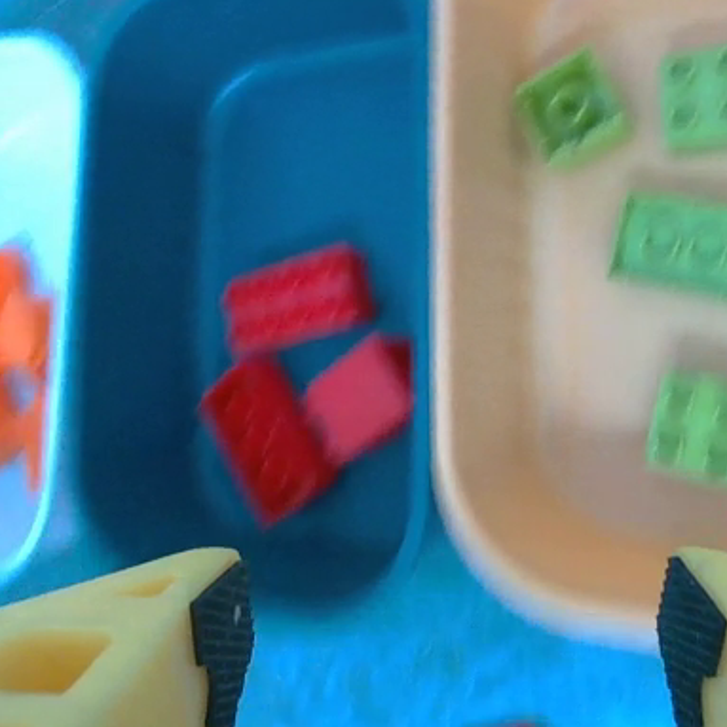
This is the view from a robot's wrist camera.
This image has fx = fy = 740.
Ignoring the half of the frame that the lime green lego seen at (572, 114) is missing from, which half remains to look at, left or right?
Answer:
right
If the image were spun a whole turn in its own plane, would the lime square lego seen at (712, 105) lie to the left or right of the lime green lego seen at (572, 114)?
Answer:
right
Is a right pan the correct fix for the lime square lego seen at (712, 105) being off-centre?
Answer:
yes
